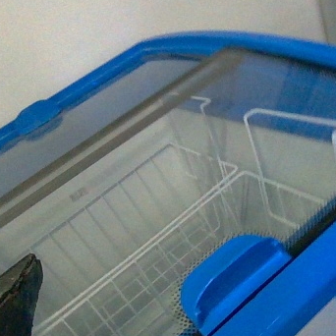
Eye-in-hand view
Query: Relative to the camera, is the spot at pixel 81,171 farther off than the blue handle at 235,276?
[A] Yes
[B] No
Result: A
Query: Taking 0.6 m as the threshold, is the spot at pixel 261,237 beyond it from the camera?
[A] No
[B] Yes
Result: A
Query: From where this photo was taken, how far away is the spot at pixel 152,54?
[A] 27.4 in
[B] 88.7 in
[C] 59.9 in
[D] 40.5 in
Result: A
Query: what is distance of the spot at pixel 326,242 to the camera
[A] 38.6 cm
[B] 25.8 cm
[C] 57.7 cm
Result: B
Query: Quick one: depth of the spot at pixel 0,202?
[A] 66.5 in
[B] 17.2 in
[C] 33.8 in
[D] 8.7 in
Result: B
